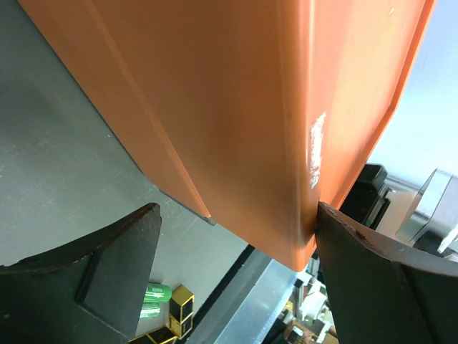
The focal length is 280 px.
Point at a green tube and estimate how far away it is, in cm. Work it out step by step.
Pixel: (158, 297)
Edges: (157, 302), (158, 284)
Size in the image = √((158 - 157)² + (302 - 284)²) = 18 px
Actual size ≈ 1.9 cm
Depth = focal length · actual size / size in the image = 280 · 1.9 / 18 = 29.6 cm
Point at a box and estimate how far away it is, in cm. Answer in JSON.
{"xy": [236, 107], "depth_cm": 8.3}
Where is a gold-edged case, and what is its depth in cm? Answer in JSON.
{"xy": [180, 304], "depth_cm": 34.1}
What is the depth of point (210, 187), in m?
0.149
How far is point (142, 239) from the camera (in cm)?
12.2
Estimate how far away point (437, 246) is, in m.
0.166
